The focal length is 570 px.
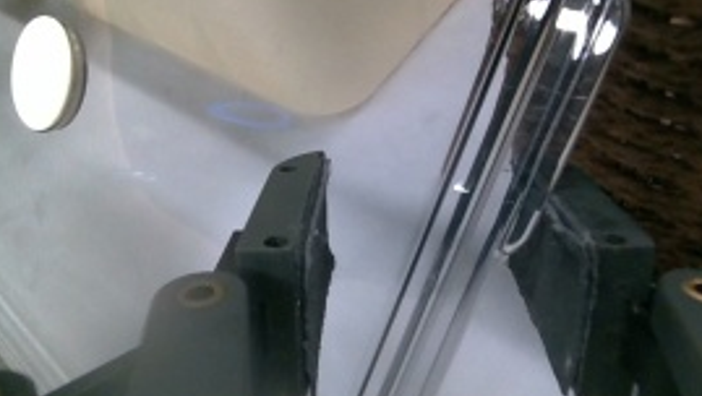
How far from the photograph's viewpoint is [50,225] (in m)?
0.229

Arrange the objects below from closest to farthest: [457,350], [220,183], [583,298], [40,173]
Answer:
[583,298] < [457,350] < [220,183] < [40,173]

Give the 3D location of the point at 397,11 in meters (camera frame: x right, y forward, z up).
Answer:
(0.018, 0.213, 0.072)

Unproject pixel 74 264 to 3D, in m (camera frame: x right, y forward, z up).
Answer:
(-0.103, 0.216, -0.024)

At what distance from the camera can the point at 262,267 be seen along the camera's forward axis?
0.244 feet

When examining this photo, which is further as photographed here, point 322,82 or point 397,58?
point 397,58

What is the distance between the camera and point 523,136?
0.086 metres

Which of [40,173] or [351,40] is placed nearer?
[351,40]

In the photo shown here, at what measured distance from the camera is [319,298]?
0.282 feet

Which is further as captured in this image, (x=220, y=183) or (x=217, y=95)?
(x=217, y=95)

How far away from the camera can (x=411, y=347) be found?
168 mm

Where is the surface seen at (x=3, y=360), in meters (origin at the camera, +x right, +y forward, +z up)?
(-0.118, 0.200, -0.055)

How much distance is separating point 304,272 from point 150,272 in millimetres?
147

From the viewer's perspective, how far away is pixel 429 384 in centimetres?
16.4

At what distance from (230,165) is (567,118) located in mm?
162

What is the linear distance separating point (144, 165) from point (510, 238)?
0.178 m

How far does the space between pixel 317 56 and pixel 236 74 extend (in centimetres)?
5.2

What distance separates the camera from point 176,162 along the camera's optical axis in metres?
0.232

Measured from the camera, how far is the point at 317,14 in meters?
0.182

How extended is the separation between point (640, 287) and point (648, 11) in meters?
0.040

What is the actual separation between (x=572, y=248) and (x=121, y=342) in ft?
0.532

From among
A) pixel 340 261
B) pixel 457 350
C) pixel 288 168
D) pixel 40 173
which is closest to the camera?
pixel 288 168

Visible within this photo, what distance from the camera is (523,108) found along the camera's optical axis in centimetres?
8.4
